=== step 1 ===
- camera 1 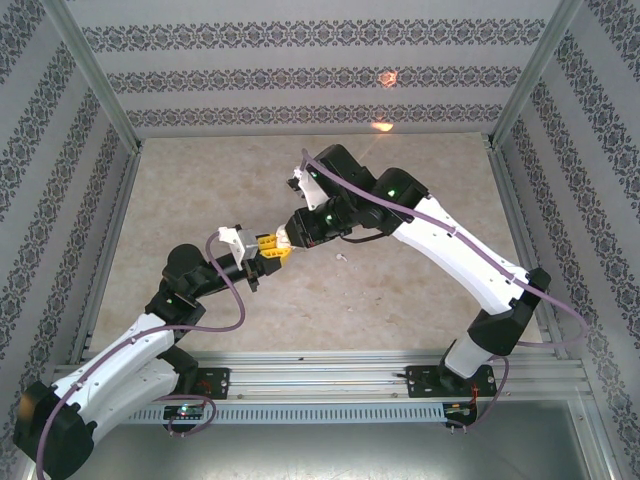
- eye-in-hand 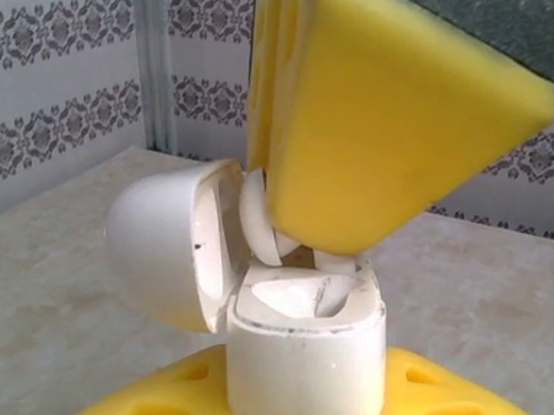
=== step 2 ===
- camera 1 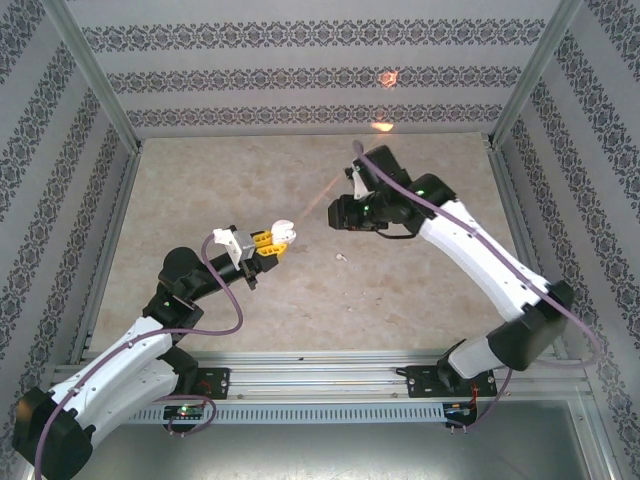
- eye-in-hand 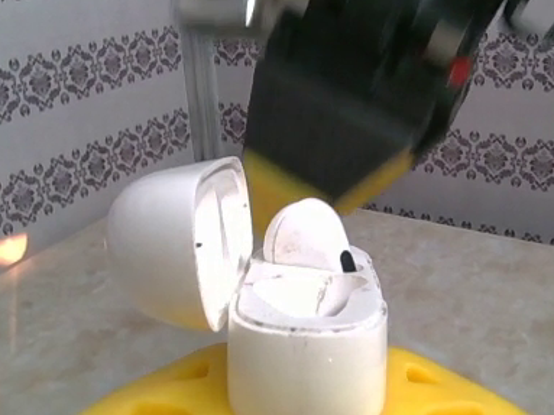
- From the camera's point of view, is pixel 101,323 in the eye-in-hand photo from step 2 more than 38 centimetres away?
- Yes
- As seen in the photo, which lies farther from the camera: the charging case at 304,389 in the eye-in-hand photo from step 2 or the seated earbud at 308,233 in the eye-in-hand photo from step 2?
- The seated earbud
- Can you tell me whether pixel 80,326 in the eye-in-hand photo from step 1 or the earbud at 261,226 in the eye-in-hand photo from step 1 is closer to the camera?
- The earbud at 261,226 in the eye-in-hand photo from step 1
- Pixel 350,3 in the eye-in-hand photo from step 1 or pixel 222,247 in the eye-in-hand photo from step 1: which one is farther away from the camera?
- Pixel 222,247 in the eye-in-hand photo from step 1
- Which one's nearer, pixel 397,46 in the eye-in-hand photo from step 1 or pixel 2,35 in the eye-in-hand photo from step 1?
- Pixel 397,46 in the eye-in-hand photo from step 1
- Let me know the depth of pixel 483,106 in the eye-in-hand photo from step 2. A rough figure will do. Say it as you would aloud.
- Seventy-two centimetres
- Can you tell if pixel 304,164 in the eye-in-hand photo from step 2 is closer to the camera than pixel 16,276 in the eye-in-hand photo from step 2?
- Yes
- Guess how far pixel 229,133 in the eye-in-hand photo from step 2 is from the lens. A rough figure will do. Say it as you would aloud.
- Ninety-seven centimetres
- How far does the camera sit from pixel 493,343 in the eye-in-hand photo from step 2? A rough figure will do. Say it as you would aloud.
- Fifty-three centimetres
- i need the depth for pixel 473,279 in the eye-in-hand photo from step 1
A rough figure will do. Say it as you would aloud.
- Sixty centimetres
